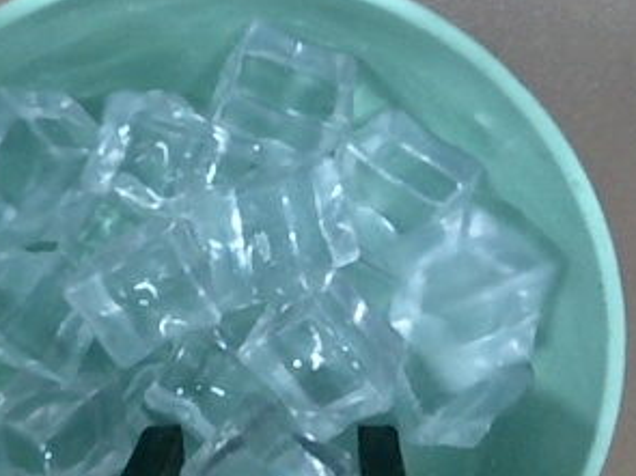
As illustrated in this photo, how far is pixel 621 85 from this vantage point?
17.9 centimetres

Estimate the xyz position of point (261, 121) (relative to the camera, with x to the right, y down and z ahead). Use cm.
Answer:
(-1.0, -2.2, 15.6)

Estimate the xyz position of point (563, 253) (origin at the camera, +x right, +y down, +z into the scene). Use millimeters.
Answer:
(42, 2, 142)

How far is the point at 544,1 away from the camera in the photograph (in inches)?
6.84

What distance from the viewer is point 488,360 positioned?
0.510ft

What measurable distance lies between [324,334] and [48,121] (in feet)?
0.21

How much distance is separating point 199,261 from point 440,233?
0.149 feet

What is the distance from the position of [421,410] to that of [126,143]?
7.5cm

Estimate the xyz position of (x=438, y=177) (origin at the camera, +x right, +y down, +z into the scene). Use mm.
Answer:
(22, -11, 153)

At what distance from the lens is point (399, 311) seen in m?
0.16

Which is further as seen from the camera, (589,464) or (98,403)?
(98,403)

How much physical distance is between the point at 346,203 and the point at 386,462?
0.153ft

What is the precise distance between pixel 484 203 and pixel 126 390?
7.7cm

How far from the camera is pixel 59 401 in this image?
0.536ft

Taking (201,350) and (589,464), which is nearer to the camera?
(589,464)

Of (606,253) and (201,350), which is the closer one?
(606,253)

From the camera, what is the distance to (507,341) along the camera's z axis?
0.15m

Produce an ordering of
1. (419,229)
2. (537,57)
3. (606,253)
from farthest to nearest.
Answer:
(537,57)
(419,229)
(606,253)

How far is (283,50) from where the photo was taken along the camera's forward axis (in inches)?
5.94

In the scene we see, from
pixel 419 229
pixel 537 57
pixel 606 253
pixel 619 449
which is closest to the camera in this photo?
pixel 606 253

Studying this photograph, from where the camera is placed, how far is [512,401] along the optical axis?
0.517ft

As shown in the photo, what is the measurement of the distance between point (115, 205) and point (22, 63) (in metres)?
0.03

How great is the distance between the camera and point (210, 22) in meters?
0.15
